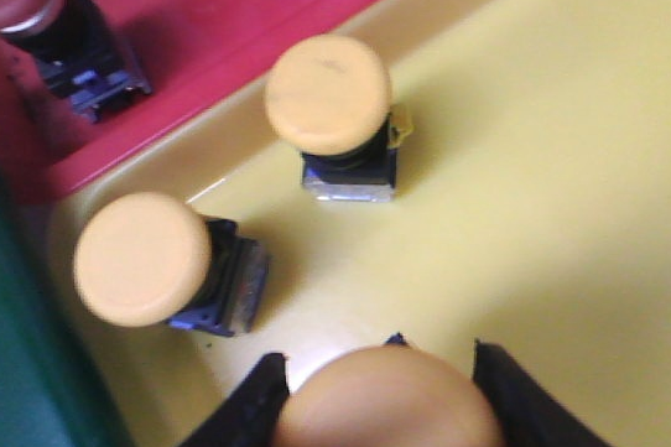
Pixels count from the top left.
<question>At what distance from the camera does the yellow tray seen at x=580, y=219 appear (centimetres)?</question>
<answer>around 24.1 cm</answer>
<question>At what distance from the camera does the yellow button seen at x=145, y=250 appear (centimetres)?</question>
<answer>around 17.3 cm</answer>
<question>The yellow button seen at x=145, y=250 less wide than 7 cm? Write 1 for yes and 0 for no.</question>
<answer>1</answer>
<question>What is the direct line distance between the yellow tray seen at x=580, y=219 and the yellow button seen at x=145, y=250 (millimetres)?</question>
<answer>around 161 mm</answer>
